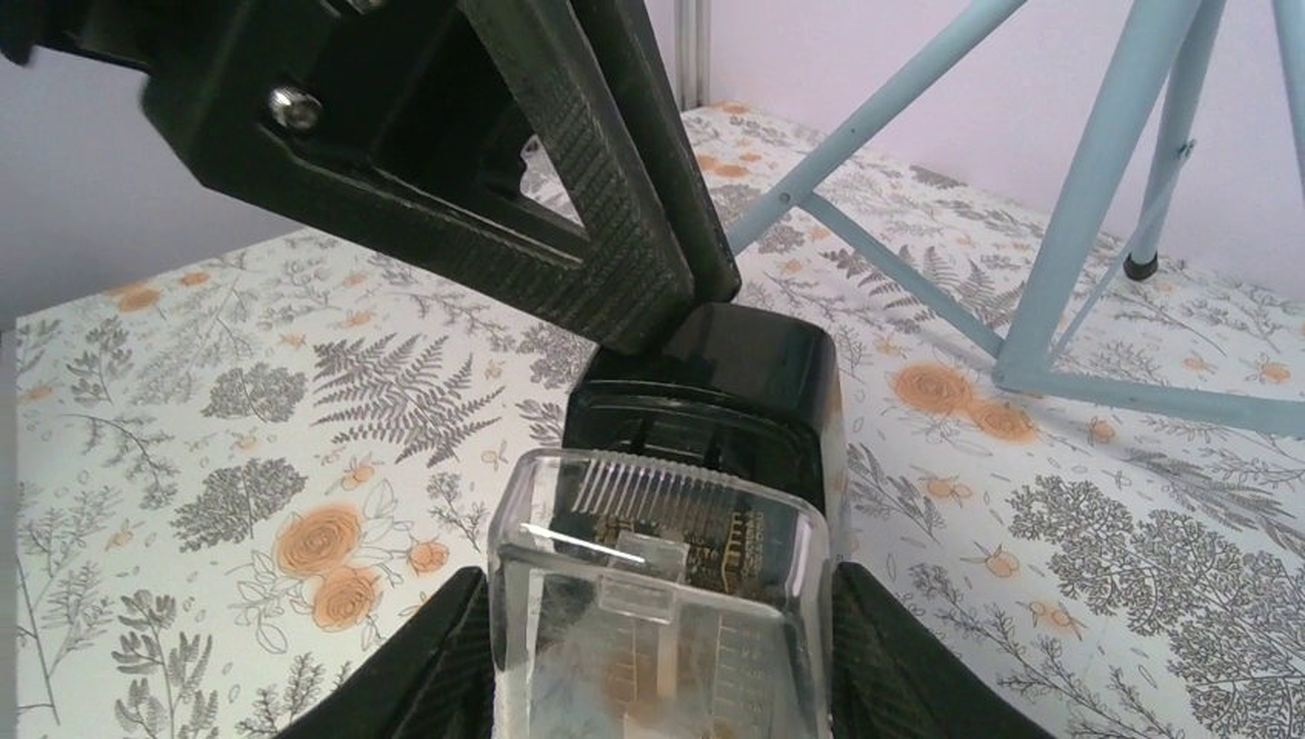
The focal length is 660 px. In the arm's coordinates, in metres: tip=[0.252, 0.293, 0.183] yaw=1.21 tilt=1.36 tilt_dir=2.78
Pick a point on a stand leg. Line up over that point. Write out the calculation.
Stand leg: at (1176, 137)
Spot straight below the gripper: (668, 610)
Gap right in the picture ≈ 0.251 m
Gap up in the picture ≈ 0.283 m
Picture right, in the arm's axes = (cos(yaw), sin(yaw)) = (cos(1.21), sin(1.21)) = (0.353, 0.936)
Picture up, in the arm's axes = (-sin(yaw), cos(yaw)) = (-0.936, 0.353)
Move = gap right × picture right + gap up × picture up = 0.251 × (0.353, 0.936) + 0.283 × (-0.936, 0.353) = (-0.176, 0.335) m
New position = tip + move = (0.252, 0.293) + (-0.176, 0.335) = (0.076, 0.628) m
Distance to move = √((-0.176)² + 0.335²) = 0.378 m
Lined up before the move (within 0.02 m)? 0.378 ≥ 0.02, so no
